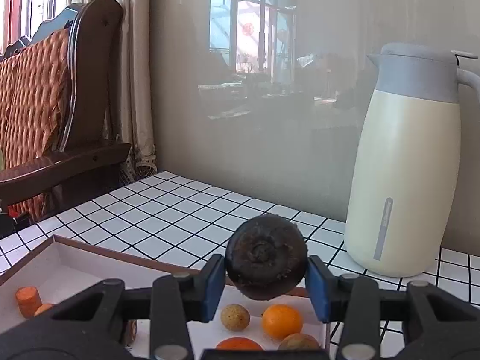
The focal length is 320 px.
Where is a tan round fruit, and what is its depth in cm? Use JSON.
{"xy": [234, 316], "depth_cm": 27.5}
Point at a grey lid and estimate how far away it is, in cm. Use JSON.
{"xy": [410, 50], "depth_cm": 28.8}
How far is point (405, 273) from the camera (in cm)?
35.7
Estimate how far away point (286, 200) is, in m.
0.582
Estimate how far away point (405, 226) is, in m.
0.334
